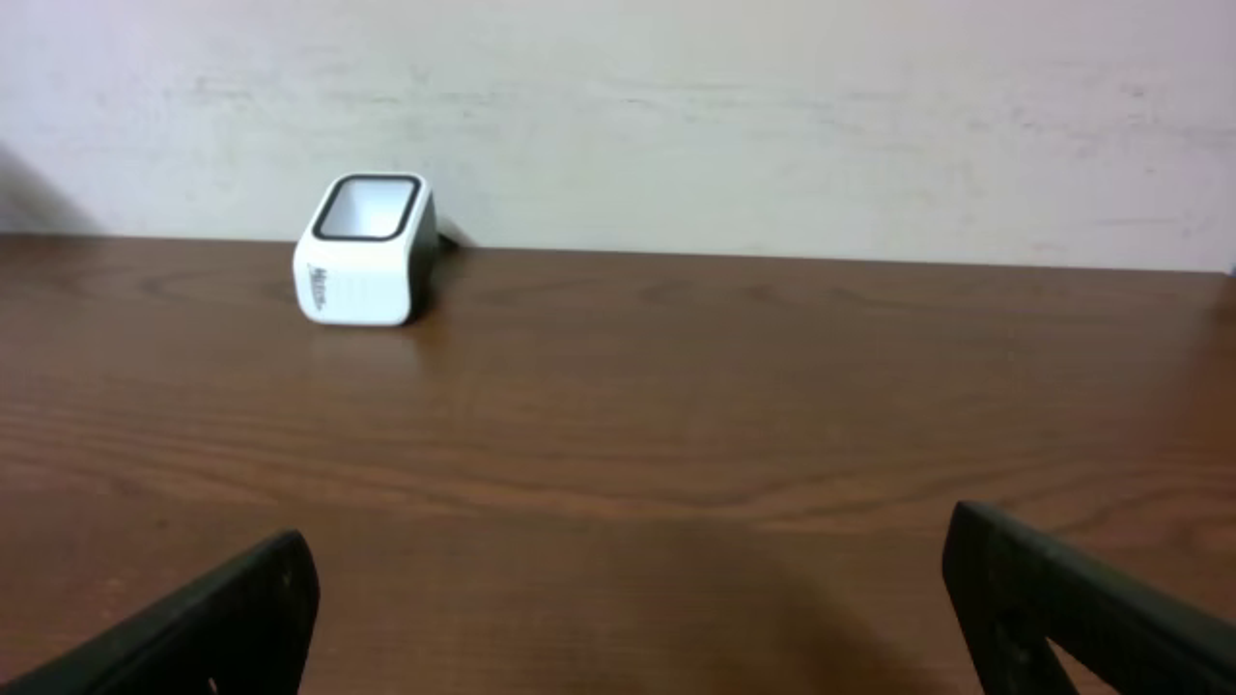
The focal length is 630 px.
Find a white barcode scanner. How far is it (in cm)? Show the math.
Location: (367, 248)
Edges: (296, 250), (435, 250)
Apparent span = 435 - 296 = 139 px
Real span ≈ 10.6 cm
Depth = focal length * real span / apparent span = 630 * 10.6 / 139 = 48.0 cm
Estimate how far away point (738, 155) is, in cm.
56.4
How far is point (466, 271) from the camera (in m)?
0.58
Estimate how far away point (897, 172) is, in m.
0.56
